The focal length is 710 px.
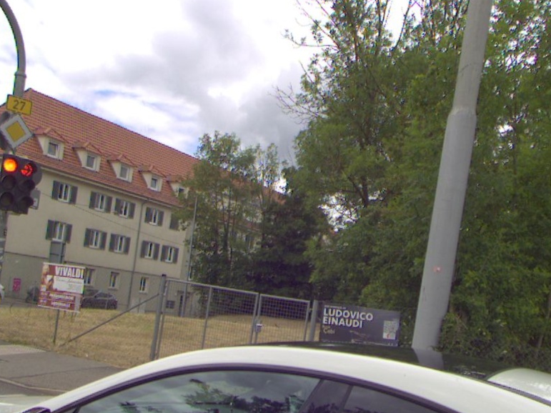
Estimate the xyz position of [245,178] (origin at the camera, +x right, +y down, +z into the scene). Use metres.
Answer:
(-1.96, -1.69, 46.70)

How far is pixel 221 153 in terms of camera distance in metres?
44.5

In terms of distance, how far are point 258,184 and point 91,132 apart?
20564mm

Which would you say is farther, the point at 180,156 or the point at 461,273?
the point at 180,156

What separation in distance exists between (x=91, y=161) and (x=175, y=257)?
1279 centimetres

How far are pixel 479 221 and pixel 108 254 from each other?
48914mm

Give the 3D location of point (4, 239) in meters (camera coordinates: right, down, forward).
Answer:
(-18.65, 2.19, 48.53)

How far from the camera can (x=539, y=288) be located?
10867mm

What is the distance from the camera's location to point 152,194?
6158 cm

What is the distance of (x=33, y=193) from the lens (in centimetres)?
1190

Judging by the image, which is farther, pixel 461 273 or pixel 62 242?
pixel 62 242

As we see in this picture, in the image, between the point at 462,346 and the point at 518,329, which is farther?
the point at 518,329

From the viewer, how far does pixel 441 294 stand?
943 cm

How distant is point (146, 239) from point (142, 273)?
113 inches

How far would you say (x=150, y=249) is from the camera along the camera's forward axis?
204 ft

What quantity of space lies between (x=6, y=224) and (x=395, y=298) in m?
39.8

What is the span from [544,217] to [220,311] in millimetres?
32470

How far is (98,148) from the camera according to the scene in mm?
59173

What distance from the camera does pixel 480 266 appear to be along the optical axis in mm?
10319

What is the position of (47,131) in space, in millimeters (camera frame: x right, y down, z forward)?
(-16615, -5157, 52443)

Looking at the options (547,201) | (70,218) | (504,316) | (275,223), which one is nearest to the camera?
(504,316)

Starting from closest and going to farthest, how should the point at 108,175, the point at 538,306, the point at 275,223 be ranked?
the point at 538,306 < the point at 275,223 < the point at 108,175

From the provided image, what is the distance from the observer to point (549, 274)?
10.8 meters
